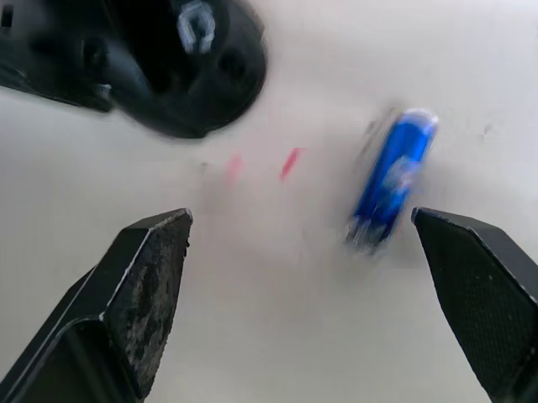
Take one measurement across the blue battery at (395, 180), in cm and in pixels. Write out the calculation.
Actual span ≈ 1.4 cm
Edge pixels: (371, 170), (411, 187)
Apparent span = √((411 - 371)² + (187 - 170)²) = 43 px
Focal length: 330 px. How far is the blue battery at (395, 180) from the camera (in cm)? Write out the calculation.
Distance from the camera = focal length × actual span / apparent span = 330 × 1.4 / 43 = 10.7 cm
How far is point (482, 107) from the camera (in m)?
0.113
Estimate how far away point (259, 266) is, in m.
0.110
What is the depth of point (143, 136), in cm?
12.5
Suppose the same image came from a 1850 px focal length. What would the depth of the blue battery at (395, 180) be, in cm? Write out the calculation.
Distance from the camera = focal length × actual span / apparent span = 1850 × 1.4 / 43 = 60.2 cm
